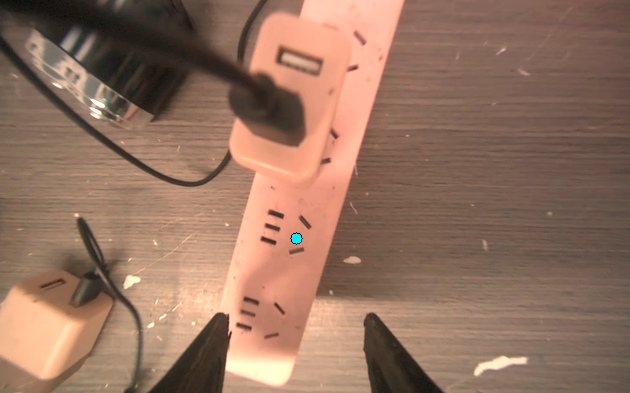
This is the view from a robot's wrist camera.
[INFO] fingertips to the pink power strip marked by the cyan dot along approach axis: 1.5 cm
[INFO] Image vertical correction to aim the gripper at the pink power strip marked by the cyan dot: up
